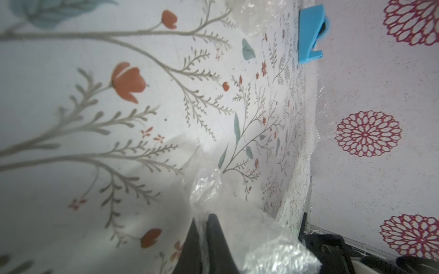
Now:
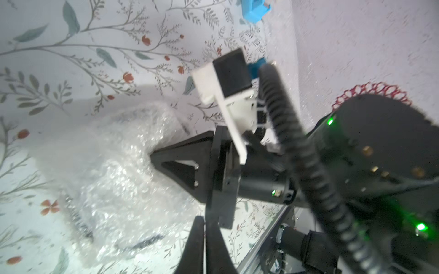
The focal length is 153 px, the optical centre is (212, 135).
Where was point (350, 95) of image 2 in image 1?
[354, 118]
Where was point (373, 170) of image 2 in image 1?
moved
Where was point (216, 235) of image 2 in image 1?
on the gripper
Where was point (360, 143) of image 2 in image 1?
moved
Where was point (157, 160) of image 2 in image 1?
moved
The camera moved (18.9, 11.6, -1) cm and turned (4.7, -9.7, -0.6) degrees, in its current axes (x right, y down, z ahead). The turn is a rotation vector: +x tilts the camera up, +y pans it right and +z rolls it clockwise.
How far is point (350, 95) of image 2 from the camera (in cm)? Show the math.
In image 1: (354, 118)
Lens distortion: small
Corrected for the turn = (354, 118) rotated by (-4.7, 9.7, 0.6) degrees = (411, 130)
Parallax in x = 411 - 350 = 61 px
Pixels from centre = 411 - 212 = 199 px
Depth = (focal length * move right - pixels from centre * move ahead) / parallax = (153 * 18.9 - 199 * (-1)) / 61 = (2891.7 - (-199)) / 61 = 3090.7 / 61 = 50.7 cm
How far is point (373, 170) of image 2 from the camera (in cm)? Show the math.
In image 1: it moved, so can't triangulate
Depth by eye ≈ 8.5 cm
